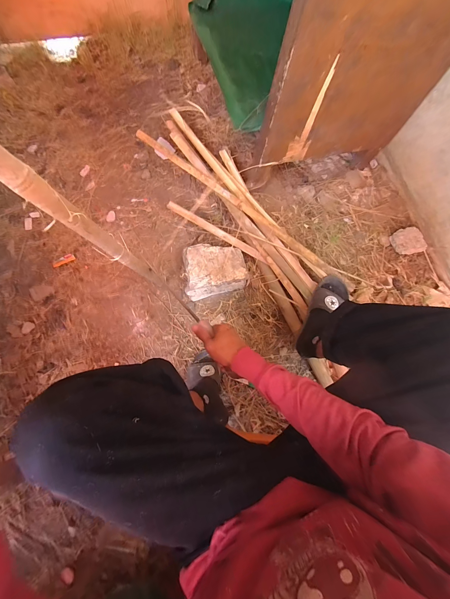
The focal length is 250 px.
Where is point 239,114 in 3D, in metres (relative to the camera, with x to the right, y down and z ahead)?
(0.047, -0.609, 0.822)

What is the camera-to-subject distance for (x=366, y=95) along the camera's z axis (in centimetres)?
73.0

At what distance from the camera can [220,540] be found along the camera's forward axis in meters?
0.34

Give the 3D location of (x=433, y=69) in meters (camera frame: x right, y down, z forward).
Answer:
(0.609, -0.673, 0.730)

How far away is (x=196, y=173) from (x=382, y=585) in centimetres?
95.8

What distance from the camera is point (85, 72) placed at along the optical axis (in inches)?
44.35

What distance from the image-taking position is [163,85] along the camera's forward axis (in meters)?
1.14

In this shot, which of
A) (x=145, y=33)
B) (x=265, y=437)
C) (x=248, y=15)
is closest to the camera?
(x=265, y=437)

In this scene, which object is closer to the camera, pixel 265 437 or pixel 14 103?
pixel 265 437

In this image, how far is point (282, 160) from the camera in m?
0.85

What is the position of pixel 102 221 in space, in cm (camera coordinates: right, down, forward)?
(-45.9, -29.2, 93.7)

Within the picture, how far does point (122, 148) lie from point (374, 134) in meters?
0.95

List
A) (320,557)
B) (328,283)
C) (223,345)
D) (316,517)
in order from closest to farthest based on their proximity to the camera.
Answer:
(320,557)
(316,517)
(223,345)
(328,283)

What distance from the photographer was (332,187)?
1.03 meters

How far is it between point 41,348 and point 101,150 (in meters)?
0.79

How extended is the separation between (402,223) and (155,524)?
3.778 ft

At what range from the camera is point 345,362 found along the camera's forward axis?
1.795 ft

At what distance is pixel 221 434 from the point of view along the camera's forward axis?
39.7cm

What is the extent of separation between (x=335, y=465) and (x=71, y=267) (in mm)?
944

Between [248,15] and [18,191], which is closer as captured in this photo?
[18,191]

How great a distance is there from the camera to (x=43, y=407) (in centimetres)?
26.7

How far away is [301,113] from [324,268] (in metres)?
0.45

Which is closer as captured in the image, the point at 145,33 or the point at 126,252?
the point at 126,252
